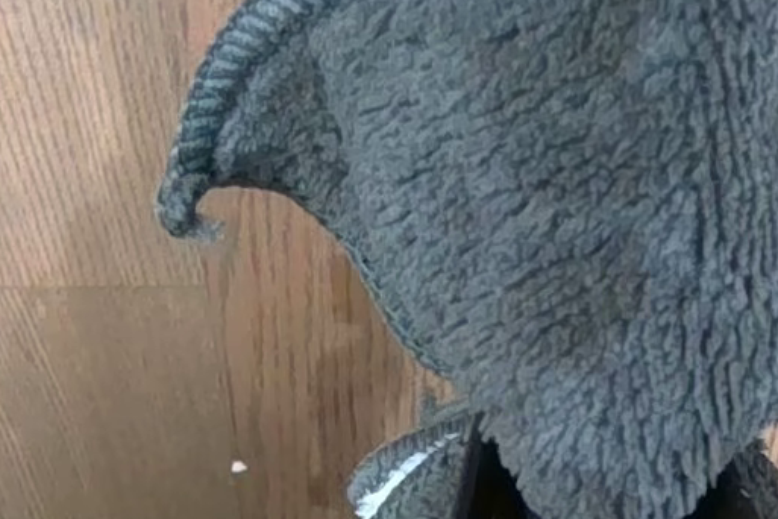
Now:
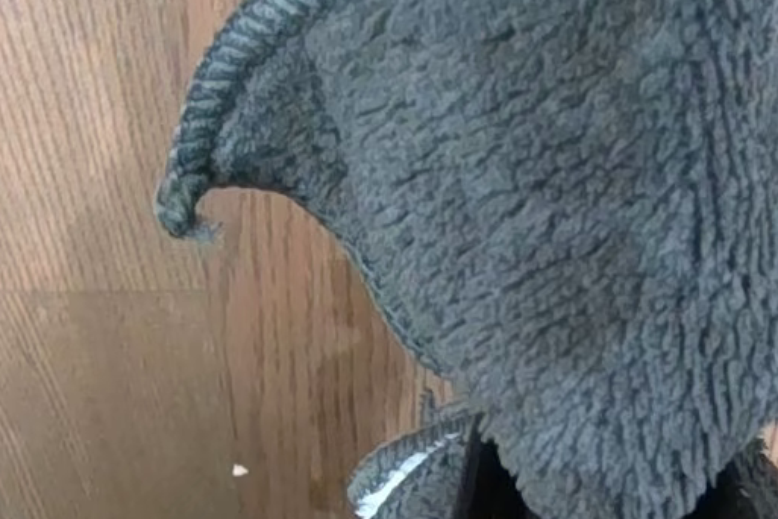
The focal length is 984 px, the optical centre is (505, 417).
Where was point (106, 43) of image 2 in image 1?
[105, 38]
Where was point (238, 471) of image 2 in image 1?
[237, 467]
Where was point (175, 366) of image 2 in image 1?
[174, 362]
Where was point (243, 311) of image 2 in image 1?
[242, 308]
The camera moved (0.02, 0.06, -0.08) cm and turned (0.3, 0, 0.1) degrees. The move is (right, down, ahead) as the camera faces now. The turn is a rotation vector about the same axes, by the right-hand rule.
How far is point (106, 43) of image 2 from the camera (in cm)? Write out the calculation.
Same point in image 1: (105, 38)
Lens distortion: small
With the camera's turn undone = (105, 38) rotated by (-0.3, 0, -0.1) degrees = (105, 45)
Shift in y = 45 − 43 = 2 px, too small to triangulate
Depth by eye ≈ 40.4 cm
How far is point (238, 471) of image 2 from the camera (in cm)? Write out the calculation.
Same point in image 1: (237, 467)
Lens distortion: small
With the camera's turn undone = (237, 467) rotated by (-0.3, 0, -0.1) degrees = (237, 473)
Shift in y = 473 − 471 = 2 px, too small to triangulate
Depth by eye ≈ 48.8 cm
